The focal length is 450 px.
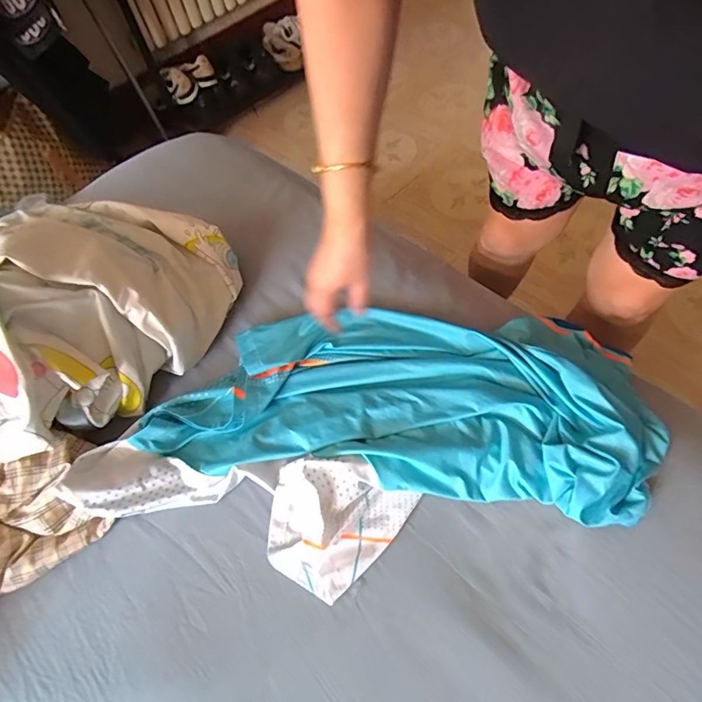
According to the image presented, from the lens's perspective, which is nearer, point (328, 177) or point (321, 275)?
point (328, 177)

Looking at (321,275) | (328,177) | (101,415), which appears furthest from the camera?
(101,415)

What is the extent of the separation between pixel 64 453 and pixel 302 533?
0.310m

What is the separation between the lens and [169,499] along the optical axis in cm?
55.4

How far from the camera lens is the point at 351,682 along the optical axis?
0.464 meters

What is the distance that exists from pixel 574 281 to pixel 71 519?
4.352 ft

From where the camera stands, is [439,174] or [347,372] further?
[439,174]

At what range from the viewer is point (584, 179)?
53.8 centimetres

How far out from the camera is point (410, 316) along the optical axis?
65.9cm

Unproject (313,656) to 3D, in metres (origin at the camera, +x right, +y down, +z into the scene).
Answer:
(-0.040, 0.323, 0.477)

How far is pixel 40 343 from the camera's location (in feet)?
1.683

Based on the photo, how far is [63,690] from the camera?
47.1 centimetres

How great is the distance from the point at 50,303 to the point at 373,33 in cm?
43.7

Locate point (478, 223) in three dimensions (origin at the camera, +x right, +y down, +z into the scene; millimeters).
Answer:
(404, -403, 1430)

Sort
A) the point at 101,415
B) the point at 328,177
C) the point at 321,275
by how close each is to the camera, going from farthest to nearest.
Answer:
the point at 101,415
the point at 321,275
the point at 328,177

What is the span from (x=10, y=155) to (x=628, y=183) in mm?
1548

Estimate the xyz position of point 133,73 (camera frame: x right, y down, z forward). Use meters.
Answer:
(-0.870, -1.112, 1.809)

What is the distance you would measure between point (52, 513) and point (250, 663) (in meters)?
0.292

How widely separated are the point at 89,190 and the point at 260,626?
2.890ft

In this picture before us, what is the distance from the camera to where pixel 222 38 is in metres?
2.079

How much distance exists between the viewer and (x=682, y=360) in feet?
3.863

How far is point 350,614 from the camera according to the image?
19.42 inches
